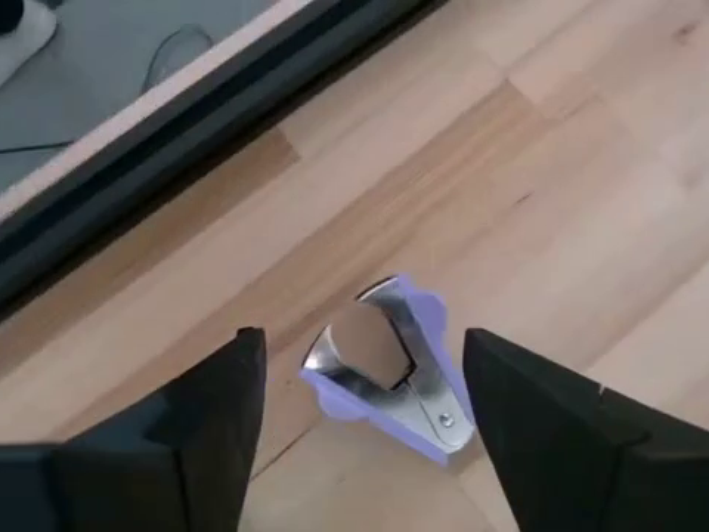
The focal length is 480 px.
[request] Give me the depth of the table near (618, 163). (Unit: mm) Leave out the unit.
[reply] 171
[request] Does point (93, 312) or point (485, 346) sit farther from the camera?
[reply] point (93, 312)
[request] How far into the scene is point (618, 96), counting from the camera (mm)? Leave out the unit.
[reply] 176
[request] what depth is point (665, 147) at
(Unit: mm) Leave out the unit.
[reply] 173
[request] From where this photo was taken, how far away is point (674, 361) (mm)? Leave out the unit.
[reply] 159
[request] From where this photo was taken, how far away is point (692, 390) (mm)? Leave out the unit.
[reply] 157
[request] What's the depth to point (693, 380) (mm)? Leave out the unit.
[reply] 158
